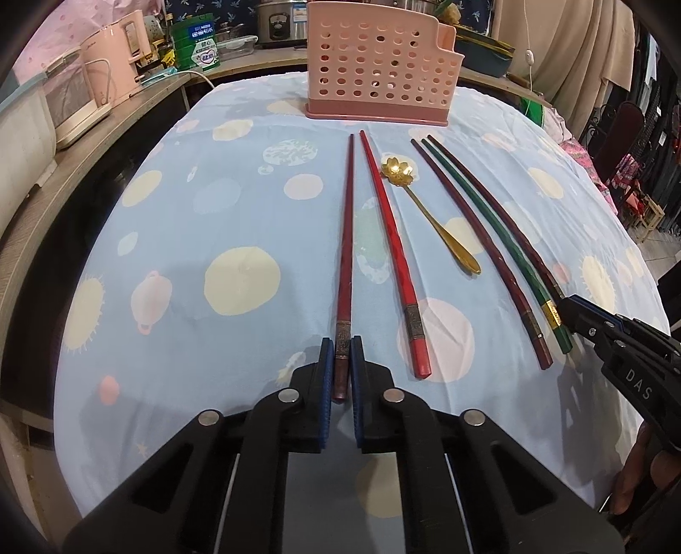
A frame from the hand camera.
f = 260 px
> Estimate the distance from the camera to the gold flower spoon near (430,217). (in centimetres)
about 17.9 centimetres
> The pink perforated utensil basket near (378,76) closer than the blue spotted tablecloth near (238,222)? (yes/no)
no
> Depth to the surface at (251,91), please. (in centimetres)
about 32.7 centimetres
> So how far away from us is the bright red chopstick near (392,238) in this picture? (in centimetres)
about 16.3 centimetres
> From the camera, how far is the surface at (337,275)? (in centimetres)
about 15.0 centimetres
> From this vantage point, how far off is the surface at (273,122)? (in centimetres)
about 25.2 centimetres
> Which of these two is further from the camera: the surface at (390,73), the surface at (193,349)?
the surface at (390,73)
